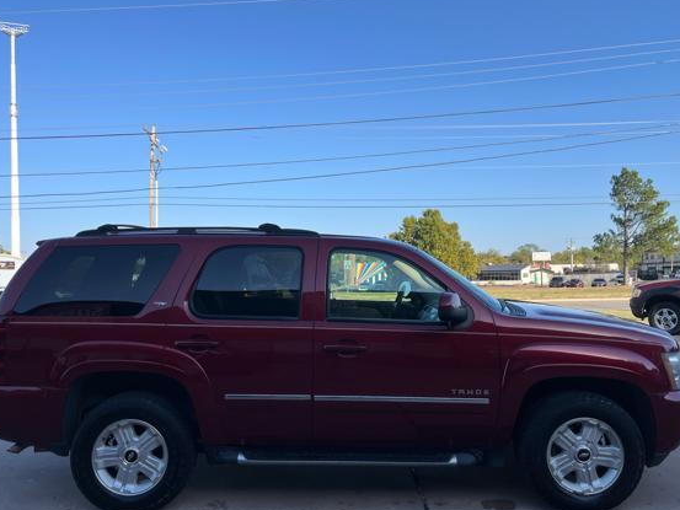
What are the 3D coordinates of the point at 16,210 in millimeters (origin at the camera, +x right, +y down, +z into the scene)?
(-31892, -4360, 57181)

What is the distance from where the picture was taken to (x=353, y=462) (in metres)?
3.89

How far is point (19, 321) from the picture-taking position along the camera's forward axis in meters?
4.05

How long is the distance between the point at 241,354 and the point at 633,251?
64.6m

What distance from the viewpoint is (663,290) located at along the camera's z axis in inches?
483

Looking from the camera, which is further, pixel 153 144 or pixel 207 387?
pixel 153 144

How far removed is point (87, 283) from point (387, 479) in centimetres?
276

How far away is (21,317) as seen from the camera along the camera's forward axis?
13.3 ft

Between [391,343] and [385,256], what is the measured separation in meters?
0.69

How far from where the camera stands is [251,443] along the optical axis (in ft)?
13.4

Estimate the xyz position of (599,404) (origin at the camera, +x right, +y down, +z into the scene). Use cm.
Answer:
(175, 101, 393)

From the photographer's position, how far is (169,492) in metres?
4.01

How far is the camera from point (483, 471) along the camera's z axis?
4859mm

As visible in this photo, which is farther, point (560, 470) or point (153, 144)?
point (153, 144)

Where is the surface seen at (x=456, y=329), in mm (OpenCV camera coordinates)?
(792, 509, 3947)

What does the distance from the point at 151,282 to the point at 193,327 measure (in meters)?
0.48

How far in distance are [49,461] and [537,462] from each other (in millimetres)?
4188

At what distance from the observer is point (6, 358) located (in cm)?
403

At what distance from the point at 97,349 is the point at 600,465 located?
3513mm

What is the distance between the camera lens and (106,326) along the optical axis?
400cm
